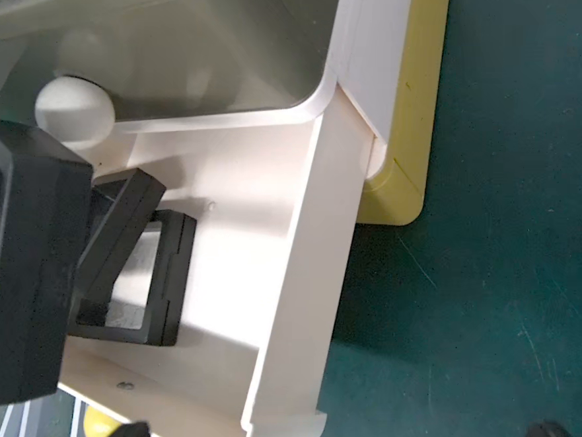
Q: Would the spot at pixel <403, 247> be farther from the viewpoint than the spot at pixel <288, 385>?
A: yes
Q: How much distance lies between the spot at pixel <161, 43> and the spot at pixel <506, 231>, point to point in mm?
A: 215
Q: Which one's further back, the spot at pixel <466, 212> or the spot at pixel <161, 43>?
A: spot at pixel <466, 212>
